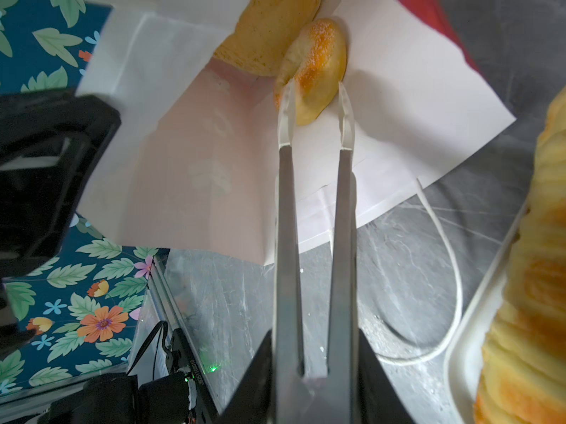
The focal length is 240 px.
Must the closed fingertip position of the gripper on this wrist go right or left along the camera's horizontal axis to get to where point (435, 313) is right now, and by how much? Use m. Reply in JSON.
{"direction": "right", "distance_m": 0.092}

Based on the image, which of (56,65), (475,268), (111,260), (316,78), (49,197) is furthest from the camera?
(111,260)

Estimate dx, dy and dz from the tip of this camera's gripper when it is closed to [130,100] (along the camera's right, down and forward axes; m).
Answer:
(-0.071, -0.089, 0.006)

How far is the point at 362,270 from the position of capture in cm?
19.6

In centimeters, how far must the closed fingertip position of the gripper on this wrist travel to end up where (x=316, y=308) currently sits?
14.3

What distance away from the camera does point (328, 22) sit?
0.196 metres

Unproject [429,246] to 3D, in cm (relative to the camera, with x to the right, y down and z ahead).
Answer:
(10.4, 2.3, 15.8)

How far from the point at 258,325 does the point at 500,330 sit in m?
0.244

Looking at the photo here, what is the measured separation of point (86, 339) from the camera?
0.611 meters

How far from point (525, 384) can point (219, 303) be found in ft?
1.133

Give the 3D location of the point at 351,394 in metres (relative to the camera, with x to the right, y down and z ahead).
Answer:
(0.019, 0.047, 0.064)

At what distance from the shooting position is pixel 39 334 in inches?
21.93

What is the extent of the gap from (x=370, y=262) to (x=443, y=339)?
0.068 meters

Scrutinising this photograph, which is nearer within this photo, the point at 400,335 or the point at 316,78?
the point at 400,335

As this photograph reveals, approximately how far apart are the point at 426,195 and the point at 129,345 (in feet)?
2.558

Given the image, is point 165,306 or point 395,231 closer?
point 395,231

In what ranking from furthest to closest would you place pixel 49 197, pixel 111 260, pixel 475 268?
pixel 111 260
pixel 475 268
pixel 49 197

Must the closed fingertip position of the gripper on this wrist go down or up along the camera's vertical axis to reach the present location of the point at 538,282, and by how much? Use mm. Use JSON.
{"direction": "up", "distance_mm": 18}

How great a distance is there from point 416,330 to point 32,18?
2.037 feet

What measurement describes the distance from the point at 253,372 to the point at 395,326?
140mm

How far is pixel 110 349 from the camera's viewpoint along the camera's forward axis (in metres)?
0.650

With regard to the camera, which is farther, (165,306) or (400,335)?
(165,306)

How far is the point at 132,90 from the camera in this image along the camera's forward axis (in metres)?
0.098

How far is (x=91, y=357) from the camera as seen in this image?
24.85 inches

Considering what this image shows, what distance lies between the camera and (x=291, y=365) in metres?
0.068

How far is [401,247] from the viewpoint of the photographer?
173mm

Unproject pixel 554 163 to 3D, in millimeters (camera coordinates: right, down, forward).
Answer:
(122, -20, 91)
